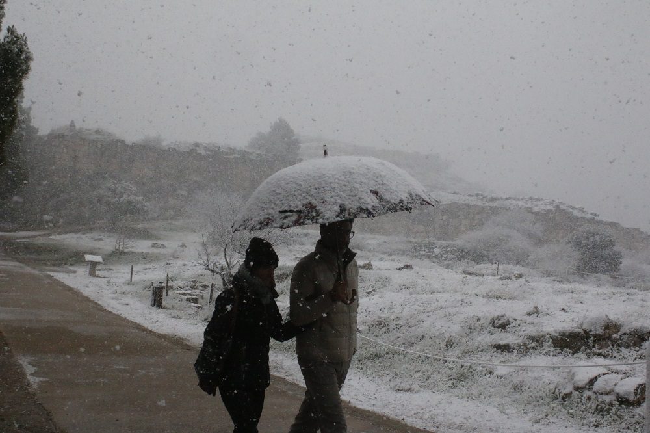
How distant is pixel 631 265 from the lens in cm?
3369

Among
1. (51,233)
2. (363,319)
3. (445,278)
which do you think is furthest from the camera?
(51,233)

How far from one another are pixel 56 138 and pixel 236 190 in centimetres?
2266

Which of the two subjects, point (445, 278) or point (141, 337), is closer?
point (141, 337)

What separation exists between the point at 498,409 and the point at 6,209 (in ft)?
153

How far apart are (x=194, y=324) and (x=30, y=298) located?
169 inches

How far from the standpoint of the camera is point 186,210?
50.8m

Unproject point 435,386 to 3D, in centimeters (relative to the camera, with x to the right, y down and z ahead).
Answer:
(158, 242, 604)

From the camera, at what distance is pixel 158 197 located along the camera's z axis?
52781 millimetres

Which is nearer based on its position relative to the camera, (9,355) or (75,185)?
(9,355)

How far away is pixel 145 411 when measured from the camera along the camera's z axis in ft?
13.7

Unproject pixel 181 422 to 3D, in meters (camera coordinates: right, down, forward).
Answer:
(-1.35, 1.95, 4.00)

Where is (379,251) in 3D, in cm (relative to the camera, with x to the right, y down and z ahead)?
(470, 297, 3625)

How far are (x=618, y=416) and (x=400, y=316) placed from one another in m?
4.59

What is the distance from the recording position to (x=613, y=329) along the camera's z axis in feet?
20.9

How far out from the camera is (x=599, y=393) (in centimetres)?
488

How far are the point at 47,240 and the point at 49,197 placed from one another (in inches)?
699

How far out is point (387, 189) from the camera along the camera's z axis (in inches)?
111

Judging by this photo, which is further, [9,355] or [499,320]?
[499,320]

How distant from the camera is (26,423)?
3561 millimetres

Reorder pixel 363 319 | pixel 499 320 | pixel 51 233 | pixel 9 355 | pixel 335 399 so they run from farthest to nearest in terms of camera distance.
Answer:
pixel 51 233 > pixel 363 319 > pixel 499 320 > pixel 9 355 > pixel 335 399

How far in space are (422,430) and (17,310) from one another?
8.90 metres

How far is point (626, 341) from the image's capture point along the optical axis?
6199mm
